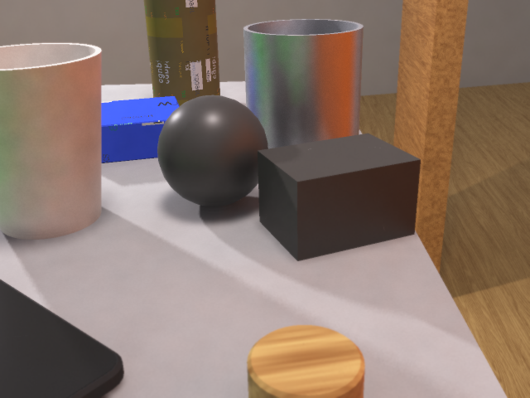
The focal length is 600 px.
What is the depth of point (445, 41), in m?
1.468
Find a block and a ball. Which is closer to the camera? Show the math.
Block: pixel (337, 194), depth ≈ 29.8 cm
Ball: pixel (211, 150), depth ≈ 32.8 cm
Compare the depths: 29.8 < 32.8
Closer: block
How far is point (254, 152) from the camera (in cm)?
34.0
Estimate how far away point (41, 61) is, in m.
0.359
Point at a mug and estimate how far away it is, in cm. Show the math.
Location: (304, 79)
Edge pixels: (245, 85), (360, 80)
Span in the image = √((360 - 245)² + (85 - 80)²) = 115 px
Real span ≈ 7.9 cm
Distance from the camera = focal length × real span / span in the image = 600 × 7.9 / 115 = 41.2 cm
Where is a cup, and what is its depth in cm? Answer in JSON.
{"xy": [50, 138], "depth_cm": 30.7}
